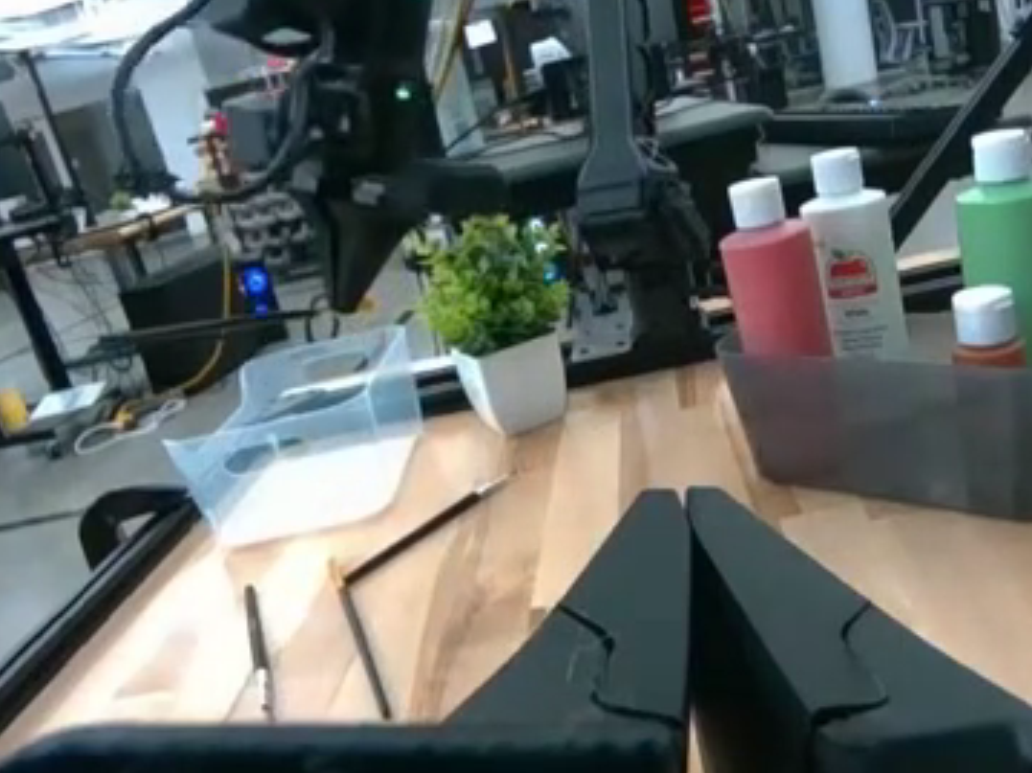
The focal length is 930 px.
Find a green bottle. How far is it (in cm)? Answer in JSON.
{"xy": [1007, 208], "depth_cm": 45.9}
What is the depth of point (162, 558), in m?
0.631
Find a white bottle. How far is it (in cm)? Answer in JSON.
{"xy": [849, 214], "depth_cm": 52.8}
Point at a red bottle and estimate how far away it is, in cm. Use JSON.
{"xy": [771, 265], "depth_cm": 50.1}
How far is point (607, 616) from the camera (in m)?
0.073
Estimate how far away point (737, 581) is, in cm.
8.0
